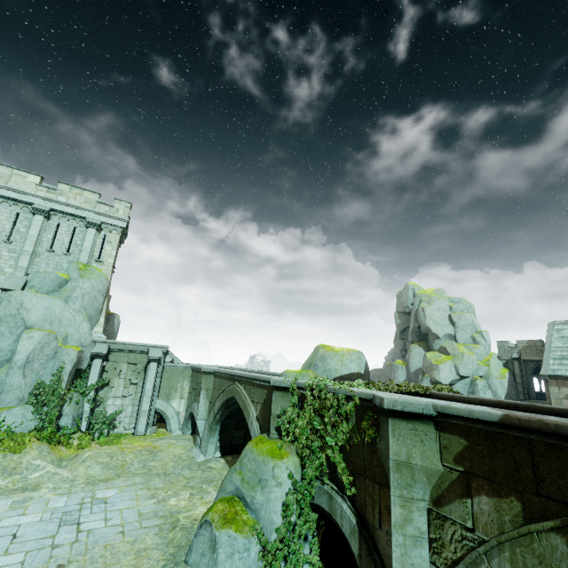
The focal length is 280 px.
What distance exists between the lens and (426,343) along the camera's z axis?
4144 cm

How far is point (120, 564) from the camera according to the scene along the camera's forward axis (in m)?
7.74

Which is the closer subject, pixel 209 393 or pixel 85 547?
pixel 85 547

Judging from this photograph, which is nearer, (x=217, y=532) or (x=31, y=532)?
(x=217, y=532)

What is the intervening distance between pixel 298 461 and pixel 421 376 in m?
33.7

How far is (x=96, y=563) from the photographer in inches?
303

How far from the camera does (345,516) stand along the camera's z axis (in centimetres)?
690

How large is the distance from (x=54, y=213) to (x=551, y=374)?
45.7 metres

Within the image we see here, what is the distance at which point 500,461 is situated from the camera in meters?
4.66

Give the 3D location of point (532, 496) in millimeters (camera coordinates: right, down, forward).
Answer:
(3716, 3184, 4254)

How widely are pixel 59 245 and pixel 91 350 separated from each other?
788 cm

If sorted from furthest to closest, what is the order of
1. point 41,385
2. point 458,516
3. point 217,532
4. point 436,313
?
point 436,313 → point 41,385 → point 217,532 → point 458,516

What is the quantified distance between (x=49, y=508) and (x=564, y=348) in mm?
41918

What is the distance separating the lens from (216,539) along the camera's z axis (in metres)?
7.33

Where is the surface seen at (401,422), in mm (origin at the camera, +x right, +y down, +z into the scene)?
(2450, 2894, 5918)

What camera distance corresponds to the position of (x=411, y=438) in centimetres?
577

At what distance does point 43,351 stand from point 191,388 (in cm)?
958

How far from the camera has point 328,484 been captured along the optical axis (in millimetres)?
7586

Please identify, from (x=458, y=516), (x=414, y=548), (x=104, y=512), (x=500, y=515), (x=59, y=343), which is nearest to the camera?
(x=500, y=515)

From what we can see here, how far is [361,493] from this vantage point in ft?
22.4

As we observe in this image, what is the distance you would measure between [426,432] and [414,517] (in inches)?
62.4

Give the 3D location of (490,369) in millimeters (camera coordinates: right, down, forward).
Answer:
(24930, 10347, 34312)

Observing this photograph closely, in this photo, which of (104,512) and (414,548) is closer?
(414,548)
